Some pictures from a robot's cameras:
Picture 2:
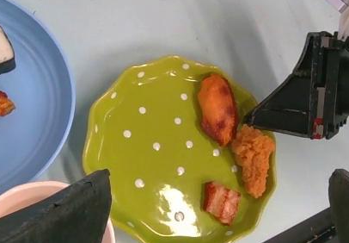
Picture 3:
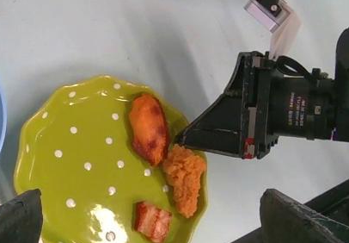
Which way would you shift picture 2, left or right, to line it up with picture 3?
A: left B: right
A

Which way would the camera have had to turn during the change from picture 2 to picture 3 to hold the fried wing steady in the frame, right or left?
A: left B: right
A

